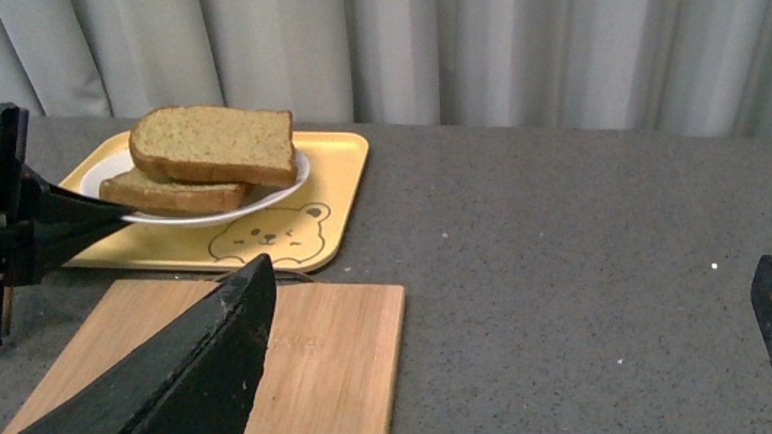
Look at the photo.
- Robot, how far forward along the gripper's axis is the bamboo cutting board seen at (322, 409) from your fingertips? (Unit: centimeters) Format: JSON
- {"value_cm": 15}
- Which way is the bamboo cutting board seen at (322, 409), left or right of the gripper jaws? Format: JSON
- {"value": "left"}
